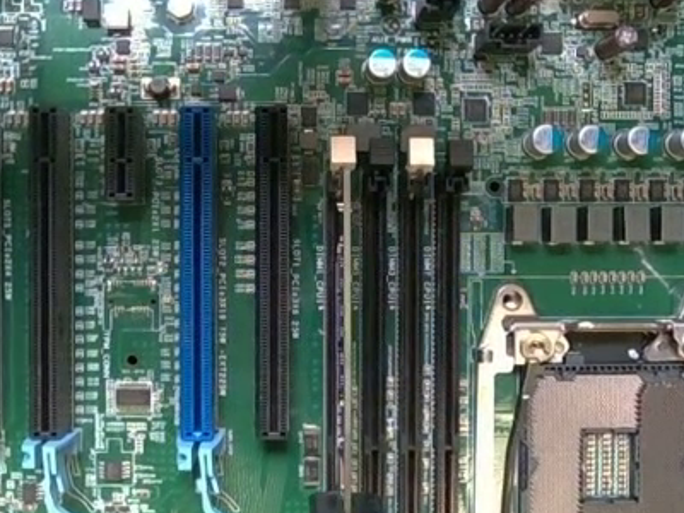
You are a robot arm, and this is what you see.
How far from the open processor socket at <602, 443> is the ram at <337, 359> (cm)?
approximately 8.0 centimetres
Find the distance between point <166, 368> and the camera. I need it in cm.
approximately 18.7 centimetres
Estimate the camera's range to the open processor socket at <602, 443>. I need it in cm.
approximately 19.7 centimetres
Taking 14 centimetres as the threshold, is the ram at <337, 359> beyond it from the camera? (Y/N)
Y
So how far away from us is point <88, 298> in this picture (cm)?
approximately 18.5 centimetres
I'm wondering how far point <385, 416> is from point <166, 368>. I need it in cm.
approximately 6.3 centimetres
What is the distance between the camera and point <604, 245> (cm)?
approximately 19.8 centimetres
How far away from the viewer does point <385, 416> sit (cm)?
approximately 19.1 centimetres
